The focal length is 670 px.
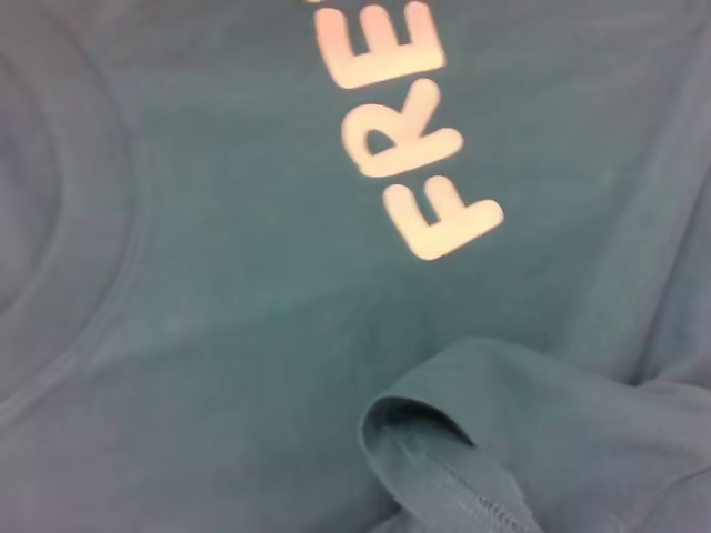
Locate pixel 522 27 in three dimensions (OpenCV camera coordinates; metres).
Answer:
(0.073, -0.111, 0.309)

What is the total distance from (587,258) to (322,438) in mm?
139

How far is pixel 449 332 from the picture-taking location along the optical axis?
26.8 cm

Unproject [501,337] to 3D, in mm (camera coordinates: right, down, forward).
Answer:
(57, 28, 274)

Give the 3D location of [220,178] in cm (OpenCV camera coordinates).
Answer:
(-5.3, -3.4, 25.2)

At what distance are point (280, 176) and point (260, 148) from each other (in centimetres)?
1.3

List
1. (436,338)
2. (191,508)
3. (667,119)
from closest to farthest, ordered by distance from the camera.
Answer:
(191,508), (436,338), (667,119)

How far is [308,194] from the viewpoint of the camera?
10.30 inches

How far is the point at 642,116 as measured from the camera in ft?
1.047

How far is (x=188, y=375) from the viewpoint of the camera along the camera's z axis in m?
0.235

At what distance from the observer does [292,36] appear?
273mm

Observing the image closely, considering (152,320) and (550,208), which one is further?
(550,208)

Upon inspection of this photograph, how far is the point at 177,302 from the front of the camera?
0.784ft

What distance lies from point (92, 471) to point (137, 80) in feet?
0.454

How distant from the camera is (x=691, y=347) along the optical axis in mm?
300

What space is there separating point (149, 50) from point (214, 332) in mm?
109

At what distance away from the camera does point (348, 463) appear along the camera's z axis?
0.246 metres

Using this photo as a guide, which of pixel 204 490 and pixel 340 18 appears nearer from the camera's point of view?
pixel 204 490

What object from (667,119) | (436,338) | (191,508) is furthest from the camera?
(667,119)

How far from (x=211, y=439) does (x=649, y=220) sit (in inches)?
8.25

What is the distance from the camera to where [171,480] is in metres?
0.227

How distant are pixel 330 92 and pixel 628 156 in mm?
142

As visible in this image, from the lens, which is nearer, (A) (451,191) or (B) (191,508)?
(B) (191,508)
